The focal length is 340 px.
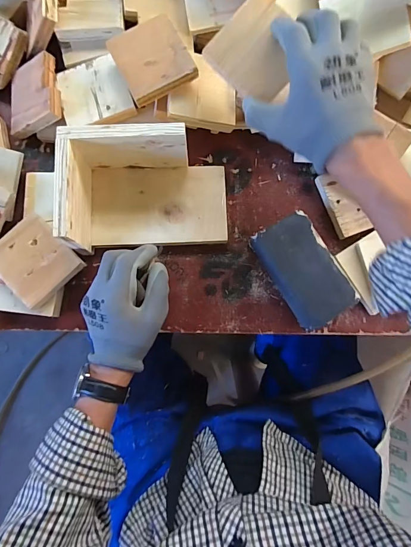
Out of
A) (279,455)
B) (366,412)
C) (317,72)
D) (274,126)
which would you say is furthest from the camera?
(366,412)

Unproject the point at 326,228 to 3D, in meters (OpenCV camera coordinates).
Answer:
(0.164, -0.062, 0.465)

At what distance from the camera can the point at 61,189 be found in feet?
1.213

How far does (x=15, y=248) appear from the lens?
41.5 cm

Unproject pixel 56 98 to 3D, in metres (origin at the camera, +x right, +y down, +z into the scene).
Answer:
(-0.187, -0.219, 0.430)

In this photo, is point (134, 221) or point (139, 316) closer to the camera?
point (139, 316)

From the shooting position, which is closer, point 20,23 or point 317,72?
point 317,72

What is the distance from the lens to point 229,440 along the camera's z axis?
1.588 feet

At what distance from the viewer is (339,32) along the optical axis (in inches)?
12.81

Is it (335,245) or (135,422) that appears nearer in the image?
(335,245)

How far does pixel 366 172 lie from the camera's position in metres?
0.315

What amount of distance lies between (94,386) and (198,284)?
173 millimetres

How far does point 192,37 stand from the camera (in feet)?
1.474

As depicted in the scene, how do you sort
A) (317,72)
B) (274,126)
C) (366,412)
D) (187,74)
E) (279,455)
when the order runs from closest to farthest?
(317,72) < (274,126) < (187,74) < (279,455) < (366,412)

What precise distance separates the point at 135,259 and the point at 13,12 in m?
0.419

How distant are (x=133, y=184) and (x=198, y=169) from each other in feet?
0.288

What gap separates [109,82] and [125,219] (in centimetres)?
17.7

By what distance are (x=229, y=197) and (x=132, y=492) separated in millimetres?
431

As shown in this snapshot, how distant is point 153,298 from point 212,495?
0.246 meters

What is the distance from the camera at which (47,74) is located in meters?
0.441

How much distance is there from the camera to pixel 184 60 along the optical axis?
1.340 feet

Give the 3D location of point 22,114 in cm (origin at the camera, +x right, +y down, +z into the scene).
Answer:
(-24.4, -21.3, 45.7)

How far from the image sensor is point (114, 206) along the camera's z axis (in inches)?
17.57
